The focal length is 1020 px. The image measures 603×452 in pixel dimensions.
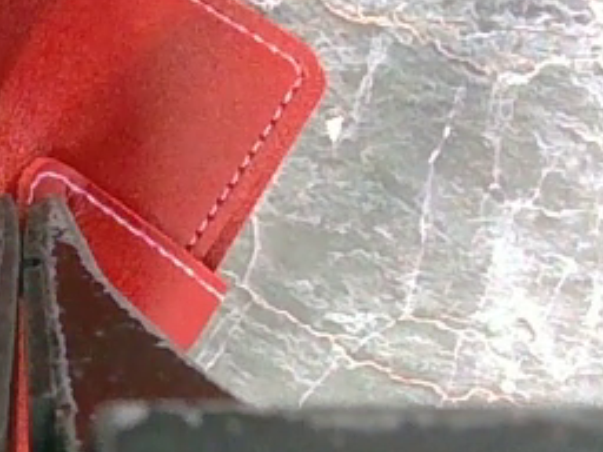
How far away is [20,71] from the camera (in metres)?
0.147

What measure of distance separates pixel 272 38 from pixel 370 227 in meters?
0.044

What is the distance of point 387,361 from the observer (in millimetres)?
197

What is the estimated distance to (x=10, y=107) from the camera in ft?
0.483

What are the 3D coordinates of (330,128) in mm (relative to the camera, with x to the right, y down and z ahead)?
(4, -17, 183)

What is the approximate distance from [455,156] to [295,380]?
4.9 cm

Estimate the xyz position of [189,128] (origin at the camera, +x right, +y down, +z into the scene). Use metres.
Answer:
(-0.017, -0.015, 0.157)

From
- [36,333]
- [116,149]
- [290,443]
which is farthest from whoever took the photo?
[116,149]

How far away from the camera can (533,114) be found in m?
0.194

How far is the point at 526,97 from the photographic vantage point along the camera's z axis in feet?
0.632

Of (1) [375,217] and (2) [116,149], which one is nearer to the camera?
(2) [116,149]

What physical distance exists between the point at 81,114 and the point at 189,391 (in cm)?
7.8

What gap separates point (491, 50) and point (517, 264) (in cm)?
3.9

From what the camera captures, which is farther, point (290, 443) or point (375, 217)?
point (375, 217)

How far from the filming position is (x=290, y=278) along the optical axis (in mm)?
187

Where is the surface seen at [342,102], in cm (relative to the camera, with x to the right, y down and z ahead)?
(0.6, -2.2, 18.2)

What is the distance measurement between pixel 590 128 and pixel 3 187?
106 millimetres

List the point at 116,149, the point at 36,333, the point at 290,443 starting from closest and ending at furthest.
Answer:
the point at 290,443 → the point at 36,333 → the point at 116,149

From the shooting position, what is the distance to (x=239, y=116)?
0.524ft

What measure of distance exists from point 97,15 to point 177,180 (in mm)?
28

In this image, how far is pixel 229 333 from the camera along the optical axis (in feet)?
0.610

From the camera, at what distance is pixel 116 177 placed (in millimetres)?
155
